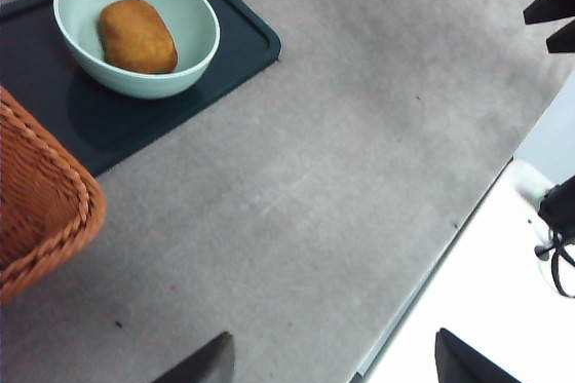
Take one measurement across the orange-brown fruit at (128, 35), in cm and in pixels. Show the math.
True size ≈ 5.5 cm
Edge pixels: (100, 35), (171, 35)
Size in pixels = 171 - 100 = 71 px
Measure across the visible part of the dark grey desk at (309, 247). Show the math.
True size ≈ 25.2 cm
Edge pixels: (160, 140), (396, 310)
Size in pixels = √((396 - 160)² + (310 - 140)²) = 291 px
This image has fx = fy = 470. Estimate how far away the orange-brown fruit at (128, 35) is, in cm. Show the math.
Distance from the camera = focal length × true size / size in pixels = 470 × 5.5 / 71 = 36.4 cm
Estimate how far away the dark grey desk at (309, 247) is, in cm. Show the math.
Distance from the camera = focal length × true size / size in pixels = 470 × 25.2 / 291 = 40.7 cm
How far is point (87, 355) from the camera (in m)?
0.310
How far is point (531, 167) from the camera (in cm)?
56.7
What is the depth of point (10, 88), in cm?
36.3
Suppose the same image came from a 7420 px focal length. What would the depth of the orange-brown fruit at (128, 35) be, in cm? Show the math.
Distance from the camera = focal length × true size / size in pixels = 7420 × 5.5 / 71 = 574.8 cm
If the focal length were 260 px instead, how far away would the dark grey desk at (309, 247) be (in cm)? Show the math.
Distance from the camera = focal length × true size / size in pixels = 260 × 25.2 / 291 = 22.5 cm
